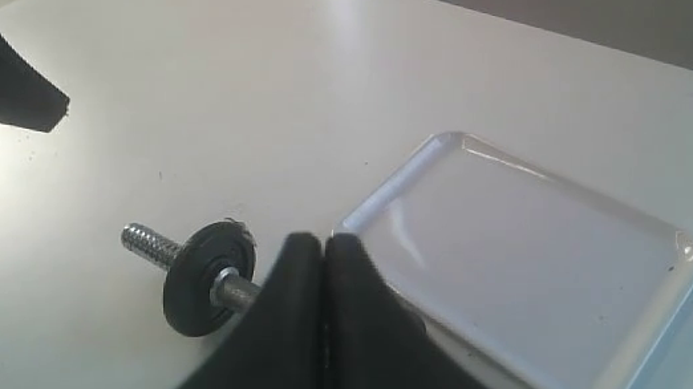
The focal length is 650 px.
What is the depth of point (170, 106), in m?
0.806
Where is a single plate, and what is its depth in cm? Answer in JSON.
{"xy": [205, 279], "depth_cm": 51.1}
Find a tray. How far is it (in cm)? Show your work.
Pixel: (529, 268)
Edge pixels: (396, 173), (658, 342)
Size in the image = √((658 - 396)² + (342 - 173)²) = 312 px
True size ≈ 25.9 cm
Depth = focal length × true size / size in the image = 650 × 25.9 / 312 = 54.0 cm
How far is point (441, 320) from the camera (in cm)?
51.7
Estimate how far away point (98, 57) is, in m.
0.926
